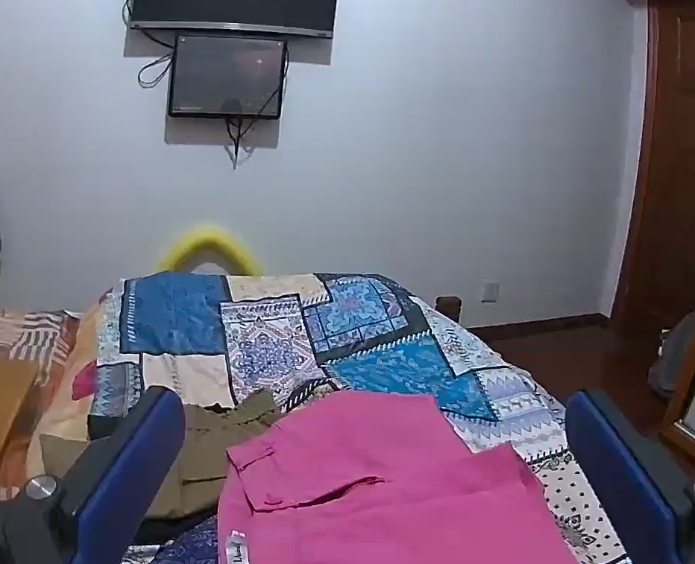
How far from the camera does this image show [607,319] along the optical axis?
2.410 meters

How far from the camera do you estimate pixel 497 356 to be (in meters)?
0.811

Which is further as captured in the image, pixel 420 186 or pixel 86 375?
pixel 420 186

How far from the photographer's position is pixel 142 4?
124.5 cm

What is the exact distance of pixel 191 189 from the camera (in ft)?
5.195

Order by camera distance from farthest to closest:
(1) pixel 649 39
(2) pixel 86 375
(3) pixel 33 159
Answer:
(1) pixel 649 39, (3) pixel 33 159, (2) pixel 86 375

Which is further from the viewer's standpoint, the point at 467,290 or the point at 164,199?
the point at 467,290

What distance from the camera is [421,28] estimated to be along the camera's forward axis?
63.82 inches

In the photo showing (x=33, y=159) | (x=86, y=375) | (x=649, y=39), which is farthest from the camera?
(x=649, y=39)

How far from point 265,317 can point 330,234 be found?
916 mm

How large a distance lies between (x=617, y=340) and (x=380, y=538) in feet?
7.882

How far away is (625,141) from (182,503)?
2601 millimetres

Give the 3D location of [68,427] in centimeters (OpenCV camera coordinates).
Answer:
(-42.8, 22.5, 58.1)

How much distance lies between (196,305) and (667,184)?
2264mm

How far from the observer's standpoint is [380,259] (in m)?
1.900

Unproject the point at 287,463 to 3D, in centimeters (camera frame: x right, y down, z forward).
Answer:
(-6.9, 20.5, 48.6)

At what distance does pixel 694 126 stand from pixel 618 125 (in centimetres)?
46.3

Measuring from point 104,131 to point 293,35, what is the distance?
0.761 metres

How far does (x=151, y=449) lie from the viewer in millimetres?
97

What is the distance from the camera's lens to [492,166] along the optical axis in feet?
6.299

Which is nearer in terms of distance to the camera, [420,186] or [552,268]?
[420,186]

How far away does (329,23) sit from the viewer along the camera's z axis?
145.9 cm

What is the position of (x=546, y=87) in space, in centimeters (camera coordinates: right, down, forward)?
(93.0, -91.1, 186.9)
